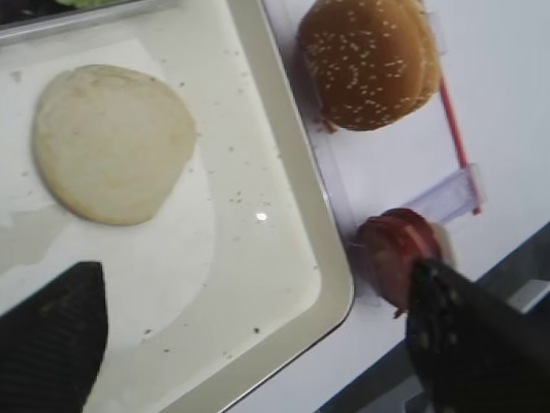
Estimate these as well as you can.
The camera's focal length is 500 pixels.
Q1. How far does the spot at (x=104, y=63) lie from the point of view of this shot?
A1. 27.8 cm

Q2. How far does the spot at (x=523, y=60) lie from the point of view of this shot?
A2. 51.6 cm

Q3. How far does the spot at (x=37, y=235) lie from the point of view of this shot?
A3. 26.1 cm

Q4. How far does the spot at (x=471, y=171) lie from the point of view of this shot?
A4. 46.5 cm

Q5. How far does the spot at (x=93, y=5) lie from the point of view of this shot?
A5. 24.4 cm

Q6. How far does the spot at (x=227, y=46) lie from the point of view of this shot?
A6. 32.3 cm

